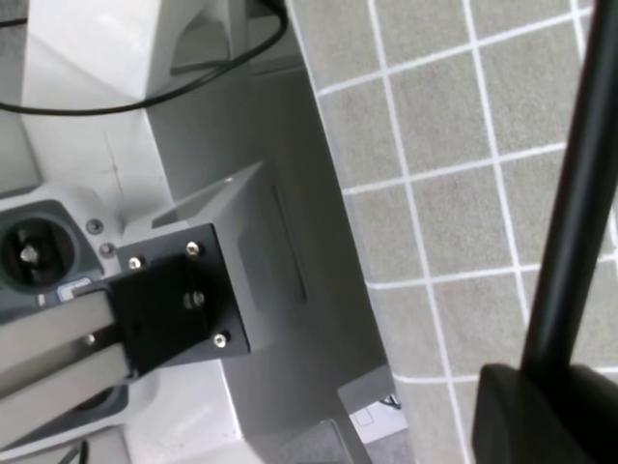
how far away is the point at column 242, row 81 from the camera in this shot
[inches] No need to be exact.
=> roughly 20 inches
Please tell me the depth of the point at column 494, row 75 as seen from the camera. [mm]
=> roughly 256 millimeters
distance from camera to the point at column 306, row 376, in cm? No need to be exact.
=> roughly 54 centimeters
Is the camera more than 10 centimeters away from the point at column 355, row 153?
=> yep
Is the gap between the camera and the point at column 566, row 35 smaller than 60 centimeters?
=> yep
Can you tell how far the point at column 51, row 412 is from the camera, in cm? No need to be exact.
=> roughly 25 centimeters
